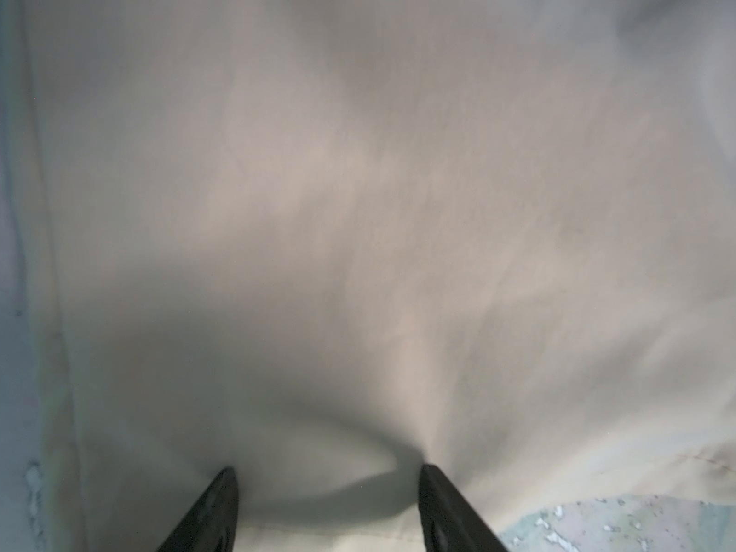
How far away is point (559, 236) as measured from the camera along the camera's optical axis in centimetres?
9.4

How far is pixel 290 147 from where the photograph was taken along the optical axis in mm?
83

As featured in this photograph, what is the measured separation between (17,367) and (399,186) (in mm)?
110

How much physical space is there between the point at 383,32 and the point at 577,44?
0.051 metres

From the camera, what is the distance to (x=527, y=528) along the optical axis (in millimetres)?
132

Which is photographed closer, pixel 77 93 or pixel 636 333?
pixel 77 93

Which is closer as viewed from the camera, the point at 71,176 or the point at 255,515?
the point at 71,176

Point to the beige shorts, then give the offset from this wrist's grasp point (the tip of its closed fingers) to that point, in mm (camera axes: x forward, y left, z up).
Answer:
(376, 239), offset (0, -14, 67)

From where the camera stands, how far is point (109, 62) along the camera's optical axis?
0.233 feet

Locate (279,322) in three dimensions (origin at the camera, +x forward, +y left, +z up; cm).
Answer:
(8.8, 2.7, -1.3)

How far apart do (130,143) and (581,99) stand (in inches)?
4.65

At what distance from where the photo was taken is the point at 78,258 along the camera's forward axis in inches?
2.79

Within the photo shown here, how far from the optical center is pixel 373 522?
10.5cm

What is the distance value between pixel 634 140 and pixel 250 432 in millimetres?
134

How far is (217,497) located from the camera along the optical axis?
71 millimetres

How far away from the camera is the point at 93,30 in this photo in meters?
0.070

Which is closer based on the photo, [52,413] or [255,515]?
[52,413]

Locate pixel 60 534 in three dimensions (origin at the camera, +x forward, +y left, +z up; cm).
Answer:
(7.2, 8.7, -6.8)
